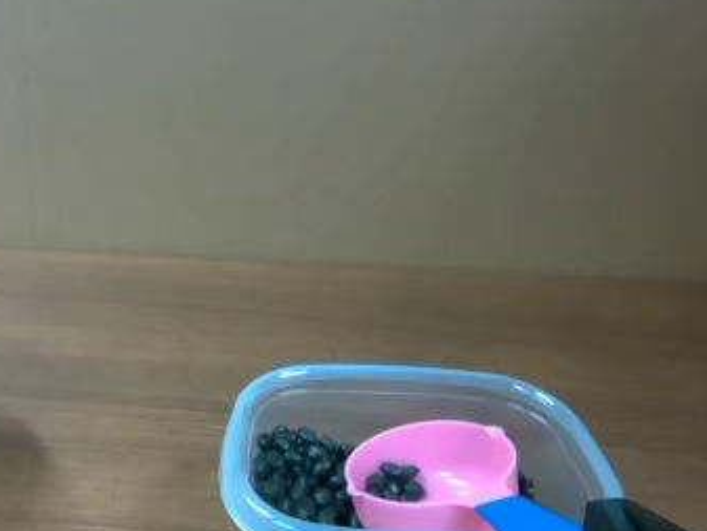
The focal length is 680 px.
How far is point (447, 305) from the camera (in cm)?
57.0
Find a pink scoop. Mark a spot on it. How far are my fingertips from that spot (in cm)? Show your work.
Where the fingertips would meet: at (264, 529), depth ≈ 9.5 cm
Pink scoop: at (462, 452), depth ≈ 32.0 cm
Ahead = object depth - fingertip depth = 32.0 - 9.5 = 22.5 cm
Right of the fingertips ≈ 9.3 cm
Down from the fingertips ≈ 4.6 cm
Total distance = √(ahead² + right² + down²) = √(22.5² + 9.3² + 4.6²) = 24.8 cm
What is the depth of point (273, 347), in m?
0.50
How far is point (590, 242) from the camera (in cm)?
62.4
